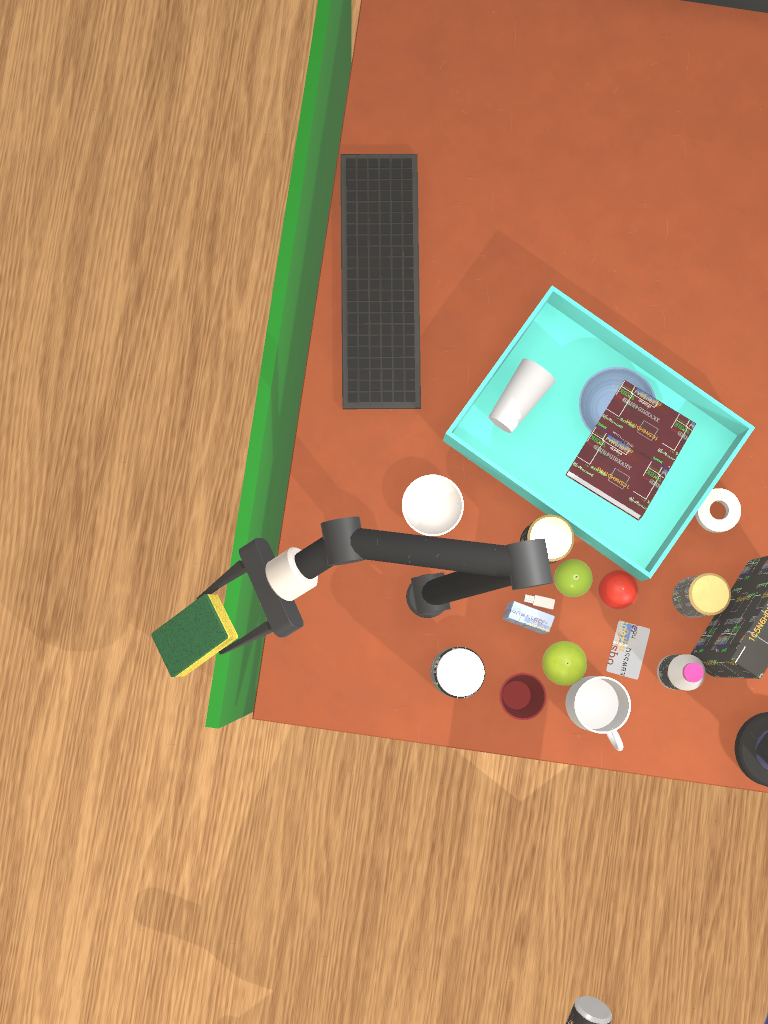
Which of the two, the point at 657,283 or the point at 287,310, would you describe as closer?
the point at 287,310

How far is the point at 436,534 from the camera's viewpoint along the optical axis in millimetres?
2260

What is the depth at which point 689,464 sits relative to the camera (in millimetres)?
2305

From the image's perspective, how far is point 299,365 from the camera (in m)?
2.631

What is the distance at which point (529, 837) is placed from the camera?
3.033 m

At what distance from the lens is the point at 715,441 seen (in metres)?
2.310

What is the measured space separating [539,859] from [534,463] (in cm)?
111.4

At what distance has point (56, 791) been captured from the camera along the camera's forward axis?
3022 mm

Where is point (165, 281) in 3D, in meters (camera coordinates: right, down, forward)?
(-0.495, -0.522, 3.150)

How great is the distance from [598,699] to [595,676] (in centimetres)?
6.9

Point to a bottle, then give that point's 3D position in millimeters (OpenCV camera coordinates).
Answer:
[681, 672], at (461, 249, 2155)

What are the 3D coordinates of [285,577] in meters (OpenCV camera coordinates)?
(-0.133, 0.088, 1.878)

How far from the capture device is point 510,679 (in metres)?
2.198

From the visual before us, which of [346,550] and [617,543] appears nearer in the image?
[346,550]

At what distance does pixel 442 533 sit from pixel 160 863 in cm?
119.4

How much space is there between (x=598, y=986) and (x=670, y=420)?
4.577ft

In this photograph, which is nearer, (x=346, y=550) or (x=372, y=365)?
(x=346, y=550)

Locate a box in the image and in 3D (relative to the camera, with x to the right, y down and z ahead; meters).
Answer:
(528, 617), at (0.228, 0.166, 2.189)

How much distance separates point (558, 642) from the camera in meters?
2.232
